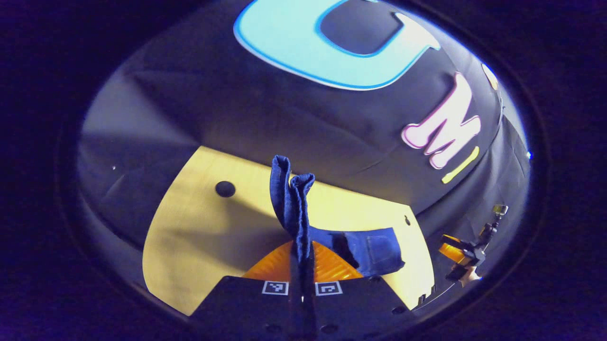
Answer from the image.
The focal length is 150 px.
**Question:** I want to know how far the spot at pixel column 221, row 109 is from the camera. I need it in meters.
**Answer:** 0.205 meters

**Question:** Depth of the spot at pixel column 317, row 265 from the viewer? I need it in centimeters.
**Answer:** 9.7 centimeters

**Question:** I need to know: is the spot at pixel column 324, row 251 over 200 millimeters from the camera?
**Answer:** No

